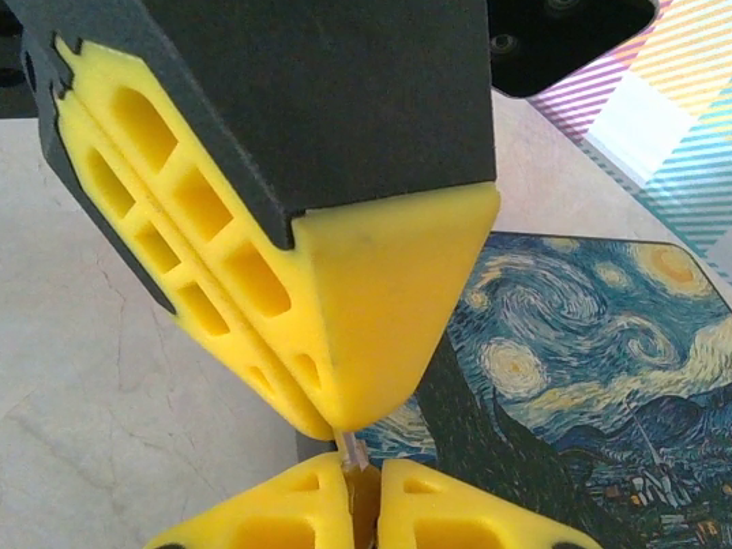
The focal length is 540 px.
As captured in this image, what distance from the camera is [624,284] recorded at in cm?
29.7

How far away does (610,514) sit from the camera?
20.3cm

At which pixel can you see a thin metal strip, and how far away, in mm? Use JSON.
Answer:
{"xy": [349, 448], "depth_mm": 84}

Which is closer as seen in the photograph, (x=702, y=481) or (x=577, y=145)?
(x=702, y=481)

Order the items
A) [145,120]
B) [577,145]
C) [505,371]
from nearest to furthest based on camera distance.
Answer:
[145,120] → [505,371] → [577,145]

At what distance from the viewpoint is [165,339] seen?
30.4 centimetres

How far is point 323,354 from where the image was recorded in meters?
0.068

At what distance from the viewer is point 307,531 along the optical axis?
0.227 feet

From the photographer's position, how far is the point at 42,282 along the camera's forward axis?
310 mm

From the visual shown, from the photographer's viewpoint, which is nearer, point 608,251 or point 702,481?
point 702,481

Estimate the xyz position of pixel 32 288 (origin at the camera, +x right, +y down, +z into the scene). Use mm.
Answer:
(-194, 8, 306)

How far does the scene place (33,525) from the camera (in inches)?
8.99

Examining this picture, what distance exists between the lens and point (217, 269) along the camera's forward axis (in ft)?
0.237

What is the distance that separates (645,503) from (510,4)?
0.191 m

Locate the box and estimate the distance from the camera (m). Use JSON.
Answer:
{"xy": [612, 380], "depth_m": 0.248}

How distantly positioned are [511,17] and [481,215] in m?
0.077

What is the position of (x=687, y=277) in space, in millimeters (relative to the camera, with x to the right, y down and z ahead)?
(189, 2, 315)

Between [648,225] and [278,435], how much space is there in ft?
1.324
